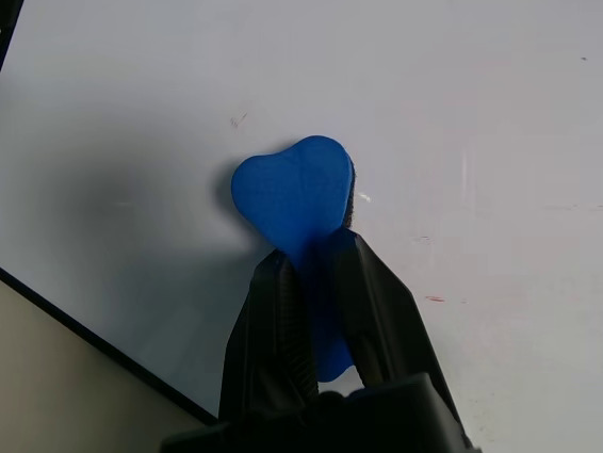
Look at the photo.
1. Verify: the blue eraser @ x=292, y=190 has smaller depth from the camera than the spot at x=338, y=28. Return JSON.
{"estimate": true}
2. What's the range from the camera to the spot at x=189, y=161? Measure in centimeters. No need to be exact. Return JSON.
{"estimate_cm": 16}
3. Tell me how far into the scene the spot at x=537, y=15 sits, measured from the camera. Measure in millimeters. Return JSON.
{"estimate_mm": 137}
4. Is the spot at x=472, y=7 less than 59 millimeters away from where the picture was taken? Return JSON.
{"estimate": false}
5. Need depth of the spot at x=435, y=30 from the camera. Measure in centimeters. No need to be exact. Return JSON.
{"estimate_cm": 14}
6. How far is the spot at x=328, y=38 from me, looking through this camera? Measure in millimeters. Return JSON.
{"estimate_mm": 152}
